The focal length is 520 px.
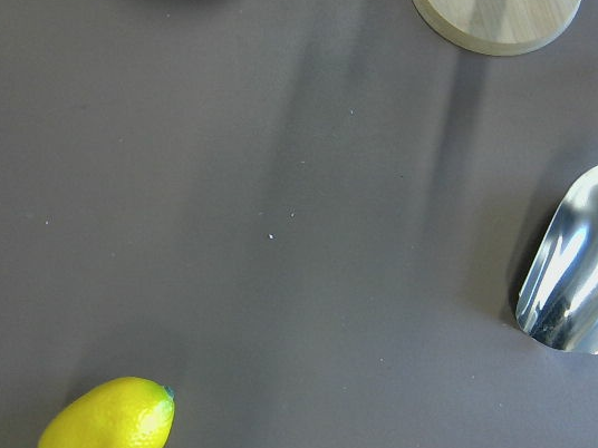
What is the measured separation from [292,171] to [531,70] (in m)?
0.216

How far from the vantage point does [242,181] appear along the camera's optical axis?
0.397 meters

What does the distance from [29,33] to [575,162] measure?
450 millimetres

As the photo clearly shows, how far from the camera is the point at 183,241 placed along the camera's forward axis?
38.5 cm

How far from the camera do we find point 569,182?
1.361ft

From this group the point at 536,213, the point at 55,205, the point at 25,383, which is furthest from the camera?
the point at 536,213

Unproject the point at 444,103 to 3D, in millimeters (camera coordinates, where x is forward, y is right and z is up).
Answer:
(420, 118, 98)

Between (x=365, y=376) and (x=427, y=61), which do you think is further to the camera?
(x=427, y=61)

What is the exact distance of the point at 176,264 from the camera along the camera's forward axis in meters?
0.382

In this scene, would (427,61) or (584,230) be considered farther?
(427,61)

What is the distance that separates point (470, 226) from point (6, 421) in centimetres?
36.5

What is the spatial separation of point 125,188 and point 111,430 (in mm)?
173

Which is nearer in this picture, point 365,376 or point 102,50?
point 365,376

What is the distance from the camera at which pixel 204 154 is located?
399 millimetres

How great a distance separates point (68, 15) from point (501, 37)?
35.2 centimetres

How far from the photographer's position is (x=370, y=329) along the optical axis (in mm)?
383

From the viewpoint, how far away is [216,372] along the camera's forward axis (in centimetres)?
37.0

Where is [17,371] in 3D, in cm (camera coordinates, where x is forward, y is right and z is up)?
(36.1, -20.0, -10.5)

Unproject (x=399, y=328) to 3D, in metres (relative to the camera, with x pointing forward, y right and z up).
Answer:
(0.385, 0.074, -0.077)

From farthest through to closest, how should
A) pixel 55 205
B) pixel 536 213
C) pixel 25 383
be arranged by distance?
pixel 536 213 → pixel 55 205 → pixel 25 383

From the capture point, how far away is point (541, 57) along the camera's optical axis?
43.3 centimetres

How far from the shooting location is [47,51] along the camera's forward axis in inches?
15.91
